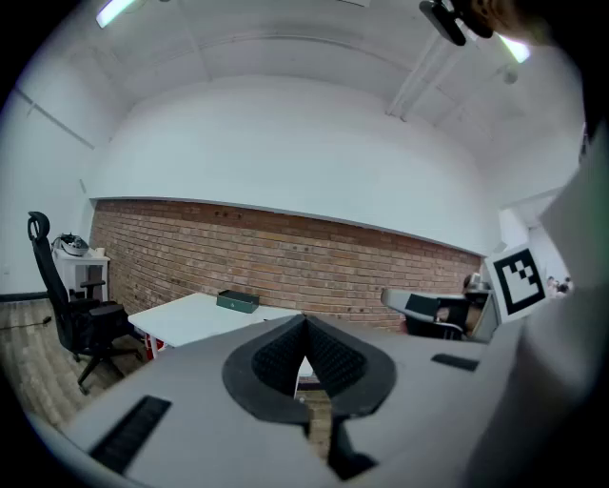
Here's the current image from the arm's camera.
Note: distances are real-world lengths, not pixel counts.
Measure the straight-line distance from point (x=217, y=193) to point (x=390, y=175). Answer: Approximately 53.0 inches.
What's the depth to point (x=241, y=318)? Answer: Approximately 28.1 inches.
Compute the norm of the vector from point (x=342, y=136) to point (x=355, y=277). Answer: Approximately 45.7 inches.
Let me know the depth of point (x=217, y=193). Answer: Approximately 34.8 inches.
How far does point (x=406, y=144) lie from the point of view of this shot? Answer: Approximately 43.2 inches.
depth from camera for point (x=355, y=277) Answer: Approximately 41.8 inches.
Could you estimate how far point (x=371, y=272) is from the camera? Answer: Approximately 42.5 inches.
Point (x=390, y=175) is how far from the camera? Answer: Approximately 40.4 inches.
